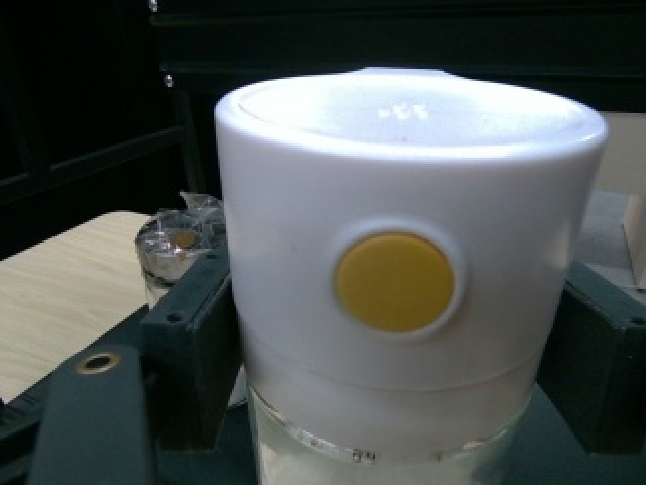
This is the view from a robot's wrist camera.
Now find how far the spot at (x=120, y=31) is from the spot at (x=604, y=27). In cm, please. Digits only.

129.0

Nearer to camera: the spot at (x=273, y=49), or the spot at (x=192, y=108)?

spot at (x=273, y=49)

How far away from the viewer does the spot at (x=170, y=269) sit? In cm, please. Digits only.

21.2

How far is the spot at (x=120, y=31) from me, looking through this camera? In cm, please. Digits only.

119.7

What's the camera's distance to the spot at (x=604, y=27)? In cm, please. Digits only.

20.5

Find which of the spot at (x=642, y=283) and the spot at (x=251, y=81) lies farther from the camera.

spot at (x=642, y=283)

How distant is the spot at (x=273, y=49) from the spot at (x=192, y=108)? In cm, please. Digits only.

10.1

